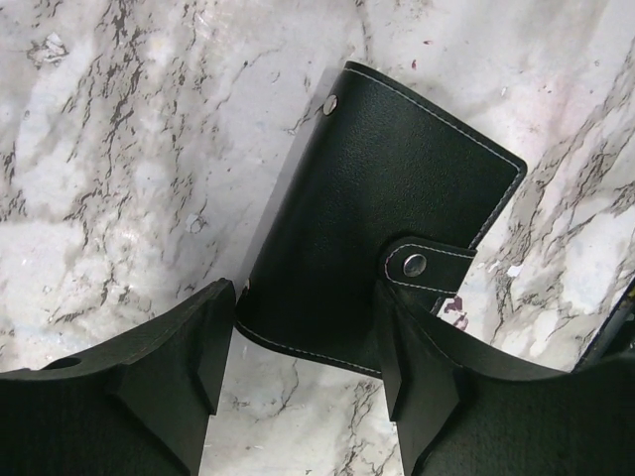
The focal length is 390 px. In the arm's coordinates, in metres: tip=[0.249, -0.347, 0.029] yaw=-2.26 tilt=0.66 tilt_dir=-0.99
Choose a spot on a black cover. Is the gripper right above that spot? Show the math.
Black cover: pixel (393, 169)
Spot straight below the gripper: (303, 292)
Offset right in the image: about 0.029 m
Offset up in the image: about 0.046 m
Image right, in the arm's axes = (cos(yaw), sin(yaw)) = (cos(-2.26), sin(-2.26)) = (-0.636, -0.772)
Image up, in the arm's axes = (-sin(yaw), cos(yaw)) = (0.772, -0.636)
Move = offset right * image right + offset up * image up = 0.029 * (-0.636, -0.772) + 0.046 * (0.772, -0.636) = (0.017, -0.052) m
Goal = tip + move = (0.249, -0.347) + (0.017, -0.052) = (0.266, -0.399) m
Length of the move = sqrt(0.017^2 + (-0.052)^2) = 0.055 m
Lined up (within 0.02 m)? 0.055 >= 0.02, so no
